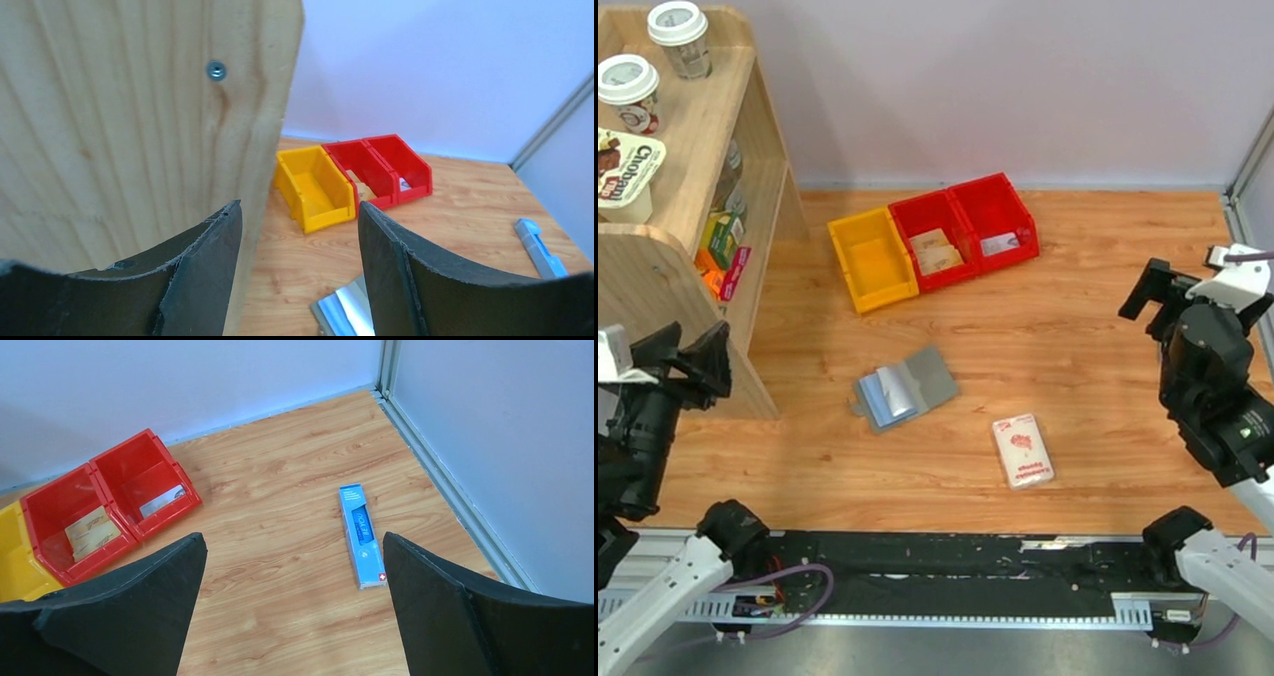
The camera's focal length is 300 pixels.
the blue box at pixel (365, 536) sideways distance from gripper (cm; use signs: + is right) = 11.2
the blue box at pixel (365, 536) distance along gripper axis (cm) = 17.2
